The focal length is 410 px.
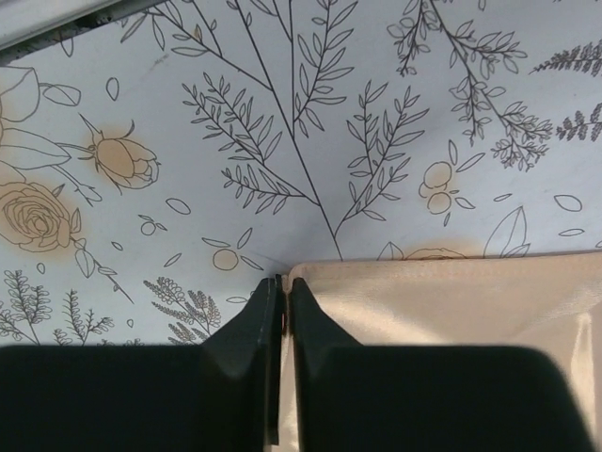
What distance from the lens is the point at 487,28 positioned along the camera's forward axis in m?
0.11

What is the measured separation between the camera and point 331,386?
1.50 inches

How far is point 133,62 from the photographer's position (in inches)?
4.25

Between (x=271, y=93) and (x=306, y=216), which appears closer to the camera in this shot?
(x=271, y=93)

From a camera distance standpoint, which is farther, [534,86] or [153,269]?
[153,269]

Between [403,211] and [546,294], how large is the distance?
0.237ft

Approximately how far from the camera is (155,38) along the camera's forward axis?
4.15 inches

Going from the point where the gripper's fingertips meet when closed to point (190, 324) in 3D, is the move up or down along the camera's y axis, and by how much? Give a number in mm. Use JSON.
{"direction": "down", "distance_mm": 18}

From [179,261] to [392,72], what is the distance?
3.64 inches

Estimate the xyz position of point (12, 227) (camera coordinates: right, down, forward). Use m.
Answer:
(-0.095, 0.000, 0.130)

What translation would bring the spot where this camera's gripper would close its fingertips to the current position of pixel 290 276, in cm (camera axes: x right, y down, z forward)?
(0.2, -0.2, -0.2)

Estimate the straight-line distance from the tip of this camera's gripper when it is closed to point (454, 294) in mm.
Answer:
66

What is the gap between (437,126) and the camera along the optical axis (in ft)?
0.40

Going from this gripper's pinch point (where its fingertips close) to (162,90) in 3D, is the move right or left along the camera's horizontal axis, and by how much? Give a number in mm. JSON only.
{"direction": "left", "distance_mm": 33}

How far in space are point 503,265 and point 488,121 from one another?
0.06m

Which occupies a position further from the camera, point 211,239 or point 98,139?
point 211,239

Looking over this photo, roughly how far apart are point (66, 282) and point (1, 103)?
63 millimetres

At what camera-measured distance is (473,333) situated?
165mm

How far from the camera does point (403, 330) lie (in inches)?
6.37

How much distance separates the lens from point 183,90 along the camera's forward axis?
0.369 feet

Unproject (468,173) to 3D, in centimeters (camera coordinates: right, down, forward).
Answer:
(5.4, -1.7, 13.2)

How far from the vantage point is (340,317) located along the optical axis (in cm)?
15.7

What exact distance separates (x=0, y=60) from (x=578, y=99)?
16.4cm

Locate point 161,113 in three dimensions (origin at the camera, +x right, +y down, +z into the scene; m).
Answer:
(-0.040, -0.032, 0.115)

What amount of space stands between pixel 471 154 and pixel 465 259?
0.134 ft
